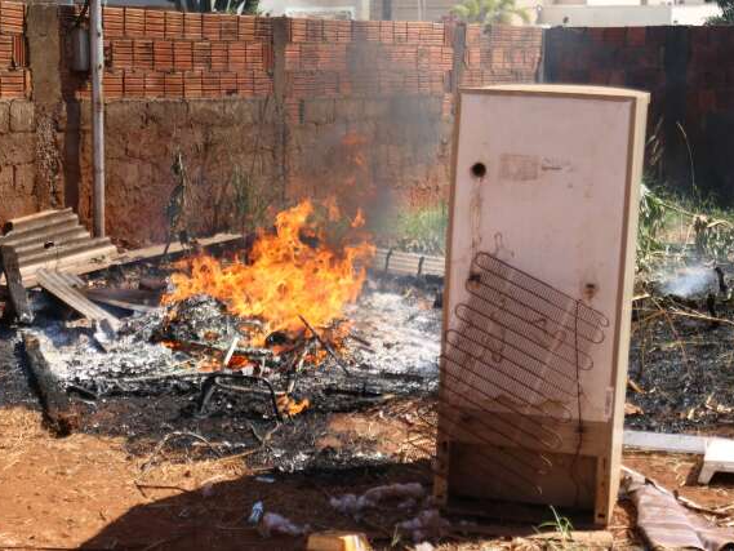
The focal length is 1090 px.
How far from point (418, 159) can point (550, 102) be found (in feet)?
31.1

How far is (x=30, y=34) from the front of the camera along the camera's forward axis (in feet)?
31.6

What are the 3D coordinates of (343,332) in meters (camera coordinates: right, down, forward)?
(-0.18, 0.44, 8.56)

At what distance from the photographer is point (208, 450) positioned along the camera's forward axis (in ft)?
19.8

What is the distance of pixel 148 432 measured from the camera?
6.32 meters

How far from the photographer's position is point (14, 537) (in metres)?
4.96

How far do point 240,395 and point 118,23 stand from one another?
4.98 metres

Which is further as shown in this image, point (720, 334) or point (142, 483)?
point (720, 334)

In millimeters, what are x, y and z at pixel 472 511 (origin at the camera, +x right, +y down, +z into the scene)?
(492, 1098, 5087)

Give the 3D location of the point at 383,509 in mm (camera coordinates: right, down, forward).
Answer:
(80, 1121, 5247)

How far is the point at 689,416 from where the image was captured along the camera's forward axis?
6661 millimetres

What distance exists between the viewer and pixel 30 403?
687 cm

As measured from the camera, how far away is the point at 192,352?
803 cm

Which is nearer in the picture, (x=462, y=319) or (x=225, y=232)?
(x=462, y=319)

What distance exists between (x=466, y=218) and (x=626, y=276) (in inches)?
29.2

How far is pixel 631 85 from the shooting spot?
1522cm

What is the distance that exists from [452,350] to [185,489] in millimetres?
1603

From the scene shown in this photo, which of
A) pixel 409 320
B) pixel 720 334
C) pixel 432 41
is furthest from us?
pixel 432 41

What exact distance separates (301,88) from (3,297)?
4831 mm

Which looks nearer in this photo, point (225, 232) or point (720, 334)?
point (720, 334)

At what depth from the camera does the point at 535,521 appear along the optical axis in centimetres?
502

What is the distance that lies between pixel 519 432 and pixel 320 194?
803 centimetres

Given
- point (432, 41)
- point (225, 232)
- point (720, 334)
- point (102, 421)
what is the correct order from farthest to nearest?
point (432, 41), point (225, 232), point (720, 334), point (102, 421)
